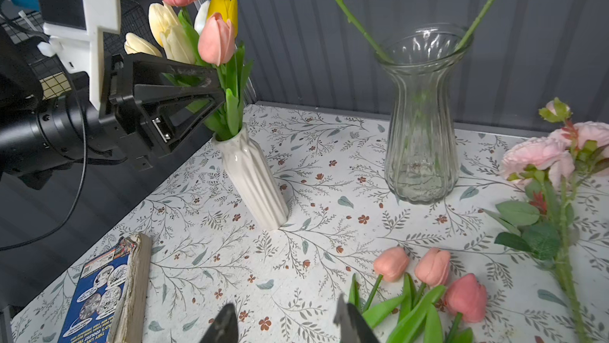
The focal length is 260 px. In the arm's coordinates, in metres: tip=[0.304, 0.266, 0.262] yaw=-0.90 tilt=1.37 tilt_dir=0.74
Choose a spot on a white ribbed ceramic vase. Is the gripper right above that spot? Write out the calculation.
White ribbed ceramic vase: pixel (252, 183)
Going straight down, the gripper lands: below the image
Error right in the image ≈ -0.103 m
Error up in the image ≈ 0.244 m
Image right, in the arm's axes = (cos(yaw), sin(yaw)) = (cos(-0.90), sin(-0.90)) = (0.622, -0.783)
Image up, in the arm's axes = (-sin(yaw), cos(yaw)) = (0.783, 0.622)
Move = error right × image right + error up × image up = -0.103 × (0.622, -0.783) + 0.244 × (0.783, 0.622) = (0.127, 0.232) m
Target = tip + move = (0.304, 0.266) + (0.127, 0.232) = (0.431, 0.498) m
Length of the move = √(0.127² + 0.232²) = 0.264 m
Lined up (within 0.02 m)? 0.264 ≥ 0.02, so no
